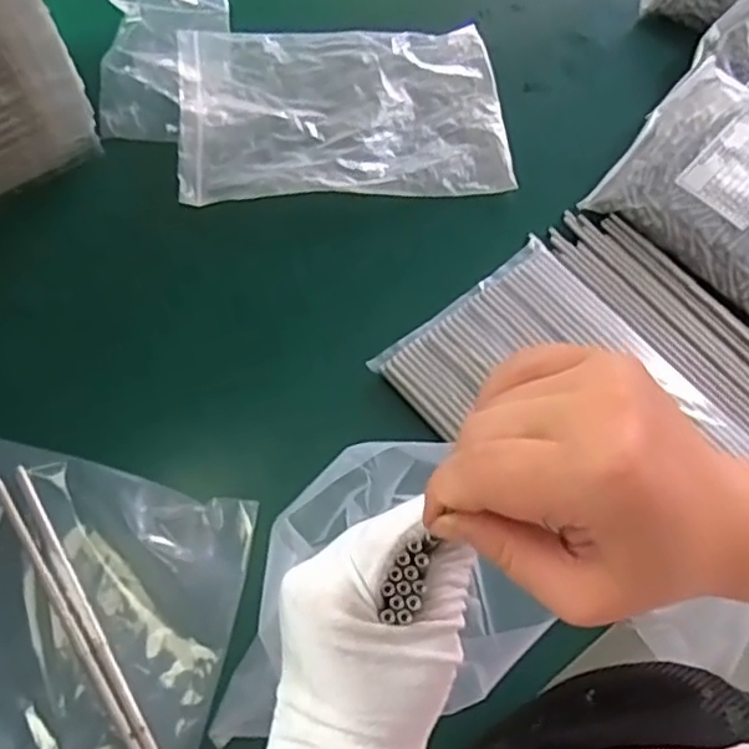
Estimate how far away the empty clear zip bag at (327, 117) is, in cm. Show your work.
Endpoints: (179, 119), (502, 113)
Physical span ~ 29.4 cm
Span in the image = sqrt((502 - 179)**2 + (119 - 113)**2) = 323 px
Focal length ~ 740 px
Distance = focal length * physical span / span in the image = 740 * 29.4 / 323 = 67.4 cm
